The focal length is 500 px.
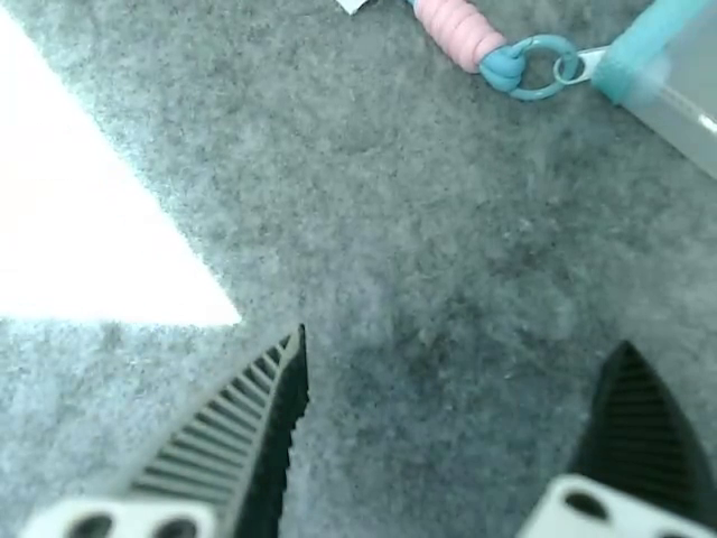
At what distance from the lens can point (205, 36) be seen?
6.74 inches

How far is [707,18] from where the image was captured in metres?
0.144

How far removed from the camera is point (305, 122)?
160mm

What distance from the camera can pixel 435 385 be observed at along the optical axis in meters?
0.140

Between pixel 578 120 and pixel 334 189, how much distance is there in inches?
2.98

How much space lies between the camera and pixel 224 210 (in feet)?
0.513

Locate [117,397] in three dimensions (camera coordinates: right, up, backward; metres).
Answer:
(-0.070, -0.036, -0.148)

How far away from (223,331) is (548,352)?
92mm

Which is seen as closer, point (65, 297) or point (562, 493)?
point (562, 493)

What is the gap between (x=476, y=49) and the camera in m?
0.153

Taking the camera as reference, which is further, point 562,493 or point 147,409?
point 147,409

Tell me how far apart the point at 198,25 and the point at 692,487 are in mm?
184

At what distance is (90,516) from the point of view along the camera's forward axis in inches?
2.78

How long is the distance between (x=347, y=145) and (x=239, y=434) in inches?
3.83

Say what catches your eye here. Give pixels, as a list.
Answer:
- zipper ring (527, 62)

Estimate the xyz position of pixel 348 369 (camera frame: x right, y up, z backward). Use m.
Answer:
(-0.003, -0.027, -0.143)

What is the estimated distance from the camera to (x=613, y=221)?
0.144 meters
